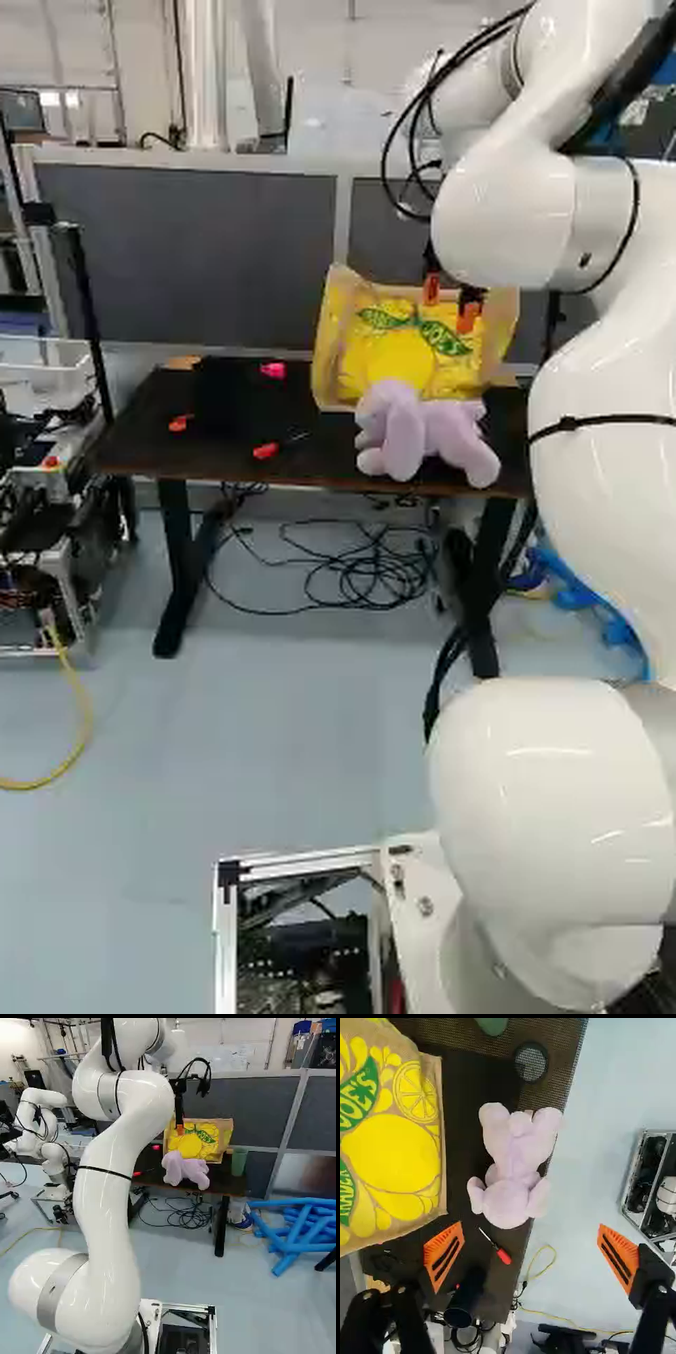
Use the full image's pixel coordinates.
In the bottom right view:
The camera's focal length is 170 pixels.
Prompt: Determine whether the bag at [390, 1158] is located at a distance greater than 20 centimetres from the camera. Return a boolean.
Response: true

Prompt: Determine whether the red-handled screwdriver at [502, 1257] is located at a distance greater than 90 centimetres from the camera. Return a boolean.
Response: false

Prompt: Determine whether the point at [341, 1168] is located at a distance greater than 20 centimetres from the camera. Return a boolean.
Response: true

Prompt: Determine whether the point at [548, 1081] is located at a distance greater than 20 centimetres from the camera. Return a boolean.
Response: true

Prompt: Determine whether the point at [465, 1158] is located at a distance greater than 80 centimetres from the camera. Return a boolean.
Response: false

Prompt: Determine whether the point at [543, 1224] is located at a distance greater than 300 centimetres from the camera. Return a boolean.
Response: false

